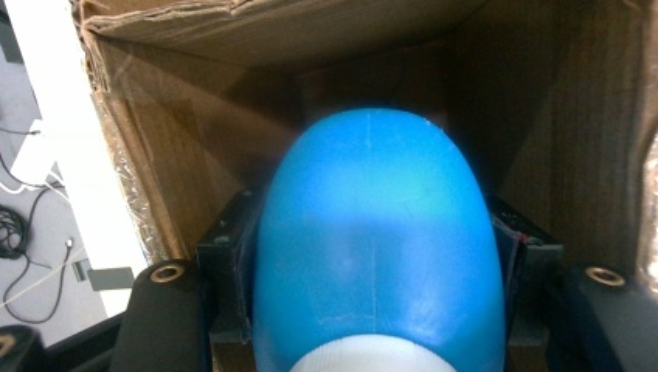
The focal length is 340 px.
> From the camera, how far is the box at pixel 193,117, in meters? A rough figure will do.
0.10 m
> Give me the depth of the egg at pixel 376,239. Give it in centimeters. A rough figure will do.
7 cm
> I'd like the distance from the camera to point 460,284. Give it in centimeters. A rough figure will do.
7 cm
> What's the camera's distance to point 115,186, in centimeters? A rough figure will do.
28 cm
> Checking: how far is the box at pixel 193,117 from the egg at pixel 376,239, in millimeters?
63 mm
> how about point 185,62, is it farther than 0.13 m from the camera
no
